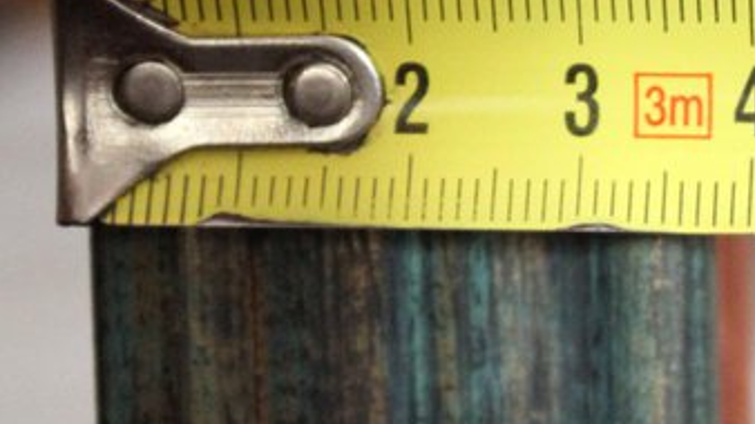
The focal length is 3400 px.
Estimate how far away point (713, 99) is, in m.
0.202
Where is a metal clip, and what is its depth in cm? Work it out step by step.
Location: (188, 92)
Edge pixels: (59, 94), (383, 92)
Apparent size = sqrt((383 - 59)^2 + (94 - 92)^2) = 324 px
True size ≈ 1.9 cm
Depth = focal length * true size / apparent size = 3400 * 1.9 / 324 = 19.9 cm
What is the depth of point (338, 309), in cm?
19.3
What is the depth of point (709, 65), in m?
0.201
